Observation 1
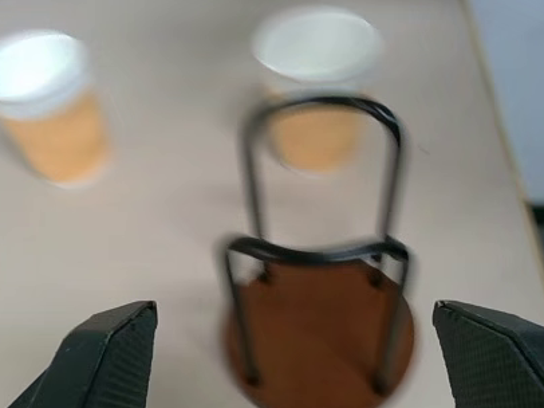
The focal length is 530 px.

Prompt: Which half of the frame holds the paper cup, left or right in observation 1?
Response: left

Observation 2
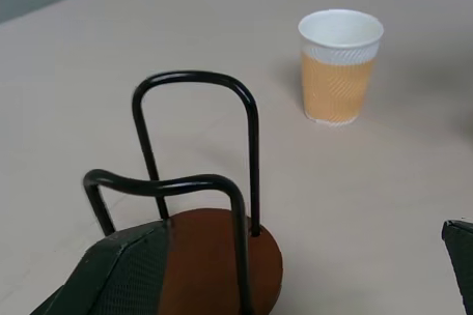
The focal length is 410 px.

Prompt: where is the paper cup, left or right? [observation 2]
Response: right

